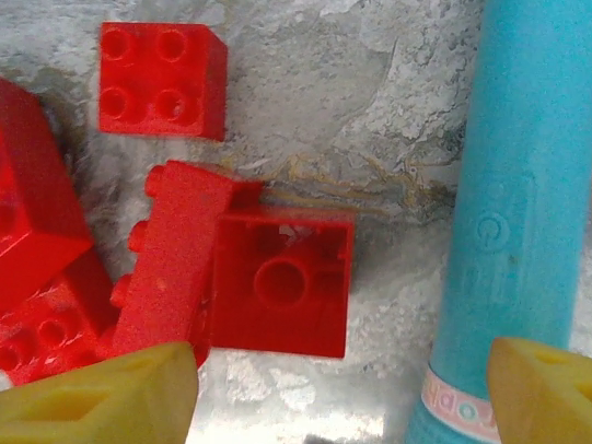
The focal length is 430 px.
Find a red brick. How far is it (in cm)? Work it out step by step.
Position in the image: (162, 79)
Opposite edges: (99, 79), (225, 83)
Span in the image = √((225 − 99)² + (83 − 79)²) = 126 px
True span ≈ 3.5 cm
Depth = focal length × true span / span in the image = 430 × 3.5 / 126 = 11.9 cm
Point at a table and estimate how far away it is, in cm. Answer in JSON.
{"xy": [348, 58], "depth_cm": 13.6}
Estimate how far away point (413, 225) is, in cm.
13.7
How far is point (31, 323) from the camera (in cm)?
12.5
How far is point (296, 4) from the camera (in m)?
0.136
